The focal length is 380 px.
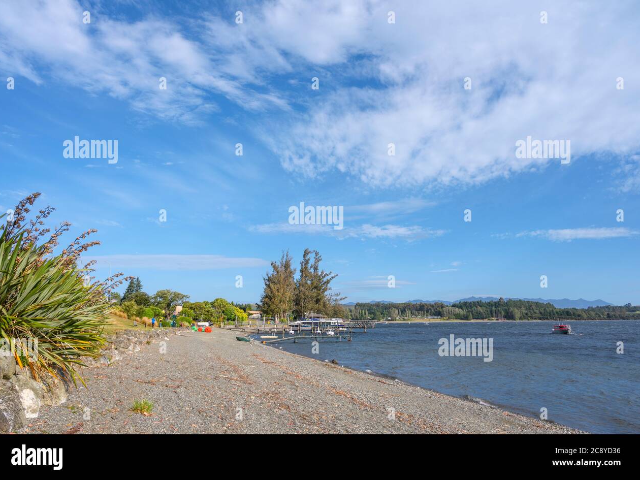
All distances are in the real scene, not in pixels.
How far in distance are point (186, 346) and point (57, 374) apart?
17160 millimetres

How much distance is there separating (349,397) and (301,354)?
854 inches

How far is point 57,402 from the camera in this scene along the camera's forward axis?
675 centimetres

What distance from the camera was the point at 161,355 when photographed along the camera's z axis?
16672mm

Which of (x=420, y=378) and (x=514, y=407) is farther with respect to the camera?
(x=420, y=378)

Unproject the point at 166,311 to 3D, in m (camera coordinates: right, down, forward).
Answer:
(-29.29, 13.63, 71.99)

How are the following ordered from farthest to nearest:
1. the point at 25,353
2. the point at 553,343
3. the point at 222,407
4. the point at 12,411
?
the point at 553,343 > the point at 222,407 > the point at 25,353 > the point at 12,411

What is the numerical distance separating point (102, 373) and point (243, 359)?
33.2ft

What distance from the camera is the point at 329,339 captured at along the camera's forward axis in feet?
200

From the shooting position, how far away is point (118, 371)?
1073cm

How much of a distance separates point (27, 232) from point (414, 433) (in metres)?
9.74

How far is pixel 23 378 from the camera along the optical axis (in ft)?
20.4

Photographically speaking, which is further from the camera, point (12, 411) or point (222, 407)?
point (222, 407)

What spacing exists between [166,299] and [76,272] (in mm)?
74141

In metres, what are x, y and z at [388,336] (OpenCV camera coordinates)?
(13.38, 18.95, 74.27)

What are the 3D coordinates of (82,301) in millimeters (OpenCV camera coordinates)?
(-5345, 1395, 8434)

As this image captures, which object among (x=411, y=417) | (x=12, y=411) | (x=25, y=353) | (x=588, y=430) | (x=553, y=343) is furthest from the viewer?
(x=553, y=343)

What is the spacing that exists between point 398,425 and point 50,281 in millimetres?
8443

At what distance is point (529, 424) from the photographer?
12566 mm

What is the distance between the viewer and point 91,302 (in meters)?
9.20

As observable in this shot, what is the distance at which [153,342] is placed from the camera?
22.0 metres

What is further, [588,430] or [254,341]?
[254,341]

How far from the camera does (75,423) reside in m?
6.03
